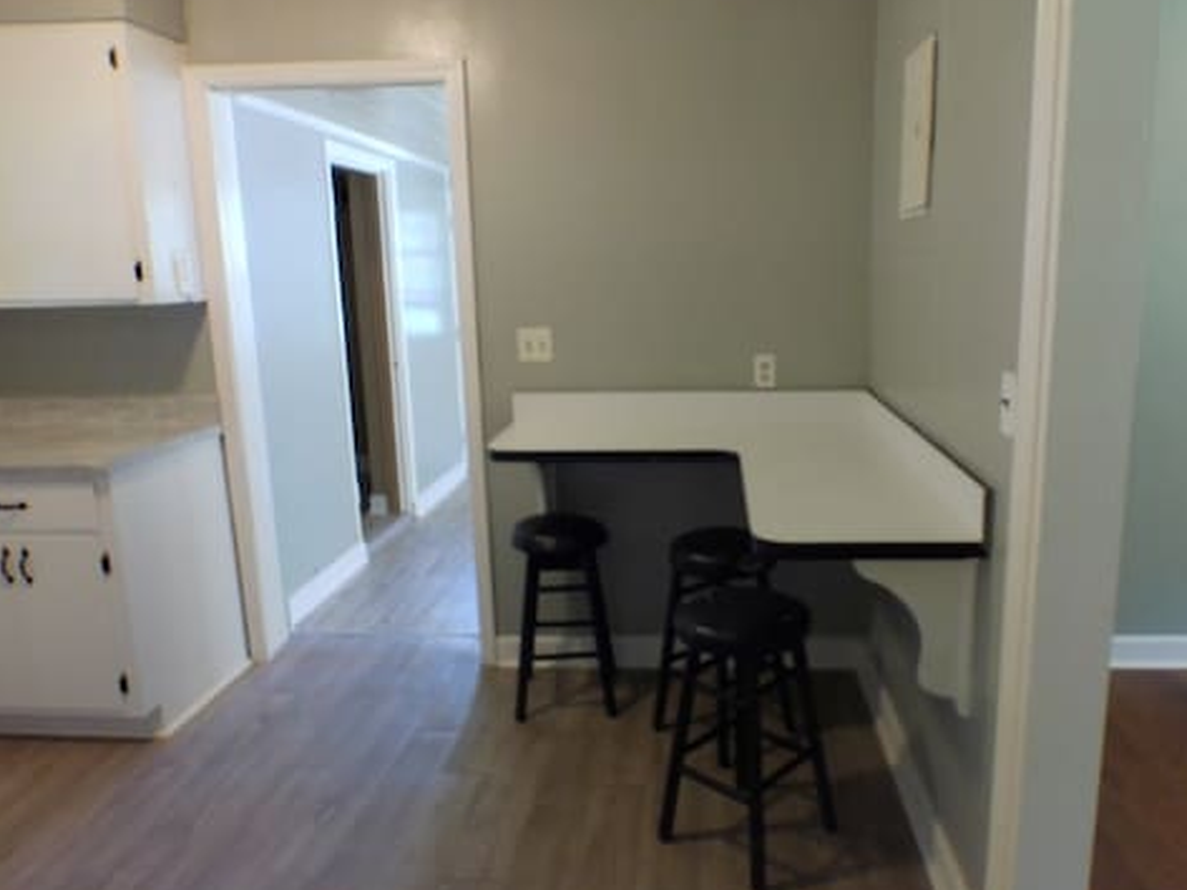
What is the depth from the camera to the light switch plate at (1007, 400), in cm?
150.5
